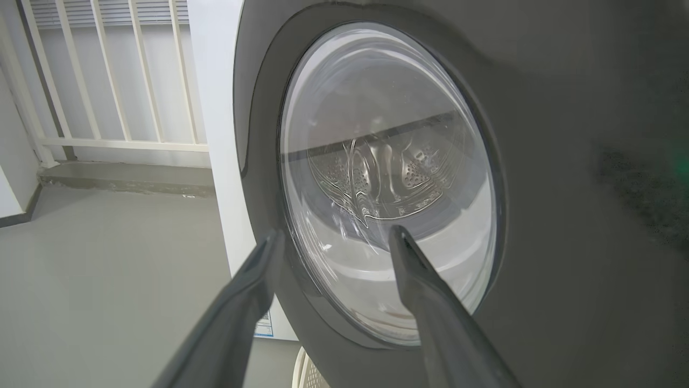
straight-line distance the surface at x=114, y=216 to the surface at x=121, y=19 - 82.3 cm.
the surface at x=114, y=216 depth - 106.0 cm.
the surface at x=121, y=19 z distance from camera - 103.9 cm.
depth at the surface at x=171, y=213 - 110.5 cm.
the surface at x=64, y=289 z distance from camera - 69.3 cm.
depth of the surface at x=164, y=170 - 137.5 cm.
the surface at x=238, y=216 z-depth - 45.4 cm.
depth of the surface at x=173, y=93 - 118.2 cm.
